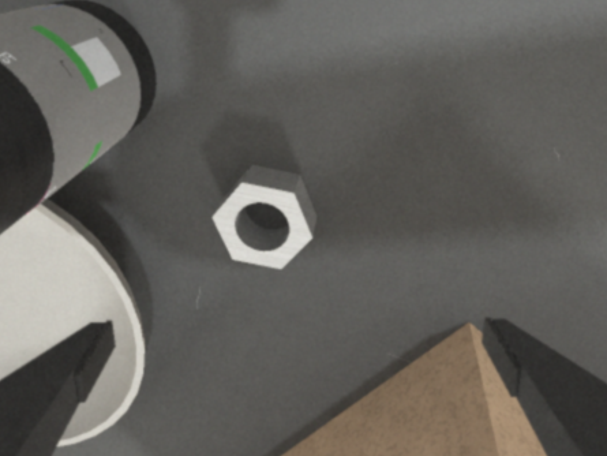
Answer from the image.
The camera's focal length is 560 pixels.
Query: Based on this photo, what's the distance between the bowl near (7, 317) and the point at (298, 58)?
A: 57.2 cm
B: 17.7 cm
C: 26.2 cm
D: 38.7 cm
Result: B: 17.7 cm
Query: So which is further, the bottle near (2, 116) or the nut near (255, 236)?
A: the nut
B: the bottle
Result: A: the nut
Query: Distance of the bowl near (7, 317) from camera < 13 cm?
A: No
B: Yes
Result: A: No
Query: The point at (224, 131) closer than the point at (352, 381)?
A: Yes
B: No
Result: A: Yes
